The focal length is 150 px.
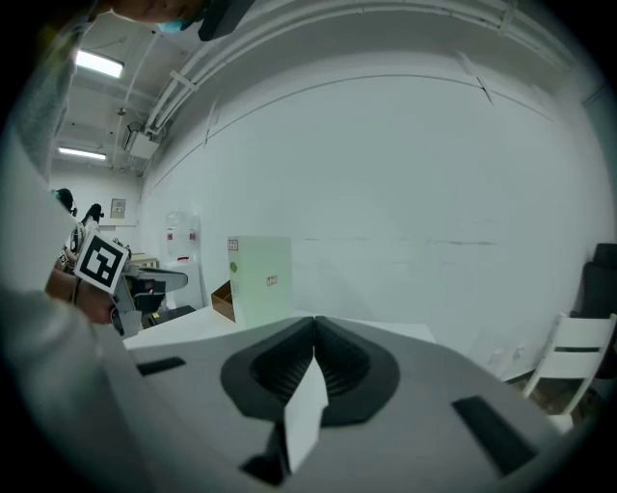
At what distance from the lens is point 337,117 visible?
0.682m

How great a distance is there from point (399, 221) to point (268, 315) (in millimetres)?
673

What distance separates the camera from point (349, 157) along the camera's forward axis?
681mm

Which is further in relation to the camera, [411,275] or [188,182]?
[188,182]

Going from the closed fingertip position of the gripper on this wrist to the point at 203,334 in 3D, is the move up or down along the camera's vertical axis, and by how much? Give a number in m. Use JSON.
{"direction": "down", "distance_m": 0.257}

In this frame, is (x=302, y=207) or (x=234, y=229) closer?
(x=302, y=207)

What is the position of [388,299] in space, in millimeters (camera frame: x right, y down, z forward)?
(380, 266, 642)

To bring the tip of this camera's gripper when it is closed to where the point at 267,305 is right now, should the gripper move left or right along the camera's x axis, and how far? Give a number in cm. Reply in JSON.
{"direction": "left", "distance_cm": 13.6}

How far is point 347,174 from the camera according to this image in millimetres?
692

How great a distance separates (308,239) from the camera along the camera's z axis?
786mm

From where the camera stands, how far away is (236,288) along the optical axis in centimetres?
36.7

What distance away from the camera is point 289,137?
80.0cm

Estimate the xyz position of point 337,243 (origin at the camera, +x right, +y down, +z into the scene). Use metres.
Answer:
(0.134, -0.013, 0.728)

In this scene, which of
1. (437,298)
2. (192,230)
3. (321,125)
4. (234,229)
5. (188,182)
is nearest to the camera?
(437,298)

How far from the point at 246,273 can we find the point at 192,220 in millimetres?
1273

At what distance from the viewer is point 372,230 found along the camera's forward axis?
664mm

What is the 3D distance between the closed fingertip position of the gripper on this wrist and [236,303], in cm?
35.7

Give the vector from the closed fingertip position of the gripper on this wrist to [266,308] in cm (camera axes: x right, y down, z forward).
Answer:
(-13.9, 15.3, 33.7)

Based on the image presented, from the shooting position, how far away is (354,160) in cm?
67.3

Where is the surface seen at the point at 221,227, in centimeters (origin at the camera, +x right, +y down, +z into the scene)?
(-72.1, -14.4, 105.6)

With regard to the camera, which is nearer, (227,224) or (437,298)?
(437,298)

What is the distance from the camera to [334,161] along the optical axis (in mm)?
711

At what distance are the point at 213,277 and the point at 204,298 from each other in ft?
1.058

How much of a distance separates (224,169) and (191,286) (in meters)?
1.099

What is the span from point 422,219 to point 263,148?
1.052 meters

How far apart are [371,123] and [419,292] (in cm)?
90.5

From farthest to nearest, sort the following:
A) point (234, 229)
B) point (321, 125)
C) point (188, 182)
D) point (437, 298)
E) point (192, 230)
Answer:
1. point (188, 182)
2. point (192, 230)
3. point (234, 229)
4. point (321, 125)
5. point (437, 298)
